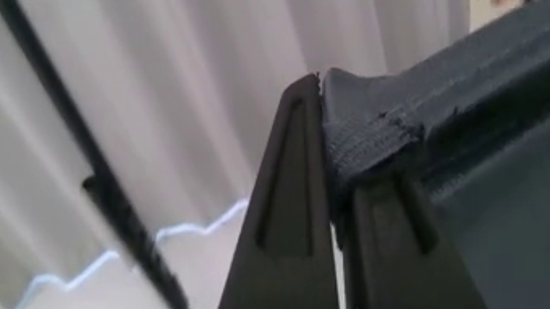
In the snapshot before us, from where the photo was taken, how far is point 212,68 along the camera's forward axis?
1293 millimetres

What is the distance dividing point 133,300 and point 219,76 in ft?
2.090

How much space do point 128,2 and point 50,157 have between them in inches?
17.61

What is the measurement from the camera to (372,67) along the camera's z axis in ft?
4.456

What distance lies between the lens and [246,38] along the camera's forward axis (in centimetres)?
127.3

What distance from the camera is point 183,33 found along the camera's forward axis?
48.16 inches

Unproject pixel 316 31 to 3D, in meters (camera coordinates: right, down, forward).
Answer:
(0.104, -0.307, 1.292)

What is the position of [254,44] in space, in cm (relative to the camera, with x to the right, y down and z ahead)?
(-4.9, -27.3, 128.6)

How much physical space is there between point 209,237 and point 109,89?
1.705 feet

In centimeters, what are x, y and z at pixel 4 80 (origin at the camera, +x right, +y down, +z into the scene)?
(-61.6, -17.0, 118.3)

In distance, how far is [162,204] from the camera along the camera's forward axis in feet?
4.964

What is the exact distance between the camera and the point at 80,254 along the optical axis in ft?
5.000

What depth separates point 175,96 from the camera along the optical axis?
51.98 inches

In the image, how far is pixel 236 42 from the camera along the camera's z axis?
4.187 ft

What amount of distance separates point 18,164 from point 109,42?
40.1 cm

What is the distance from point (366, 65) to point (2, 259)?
43.99 inches

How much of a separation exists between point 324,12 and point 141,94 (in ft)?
1.623

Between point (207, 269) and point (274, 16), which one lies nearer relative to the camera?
point (274, 16)

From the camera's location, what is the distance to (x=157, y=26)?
1.203 metres
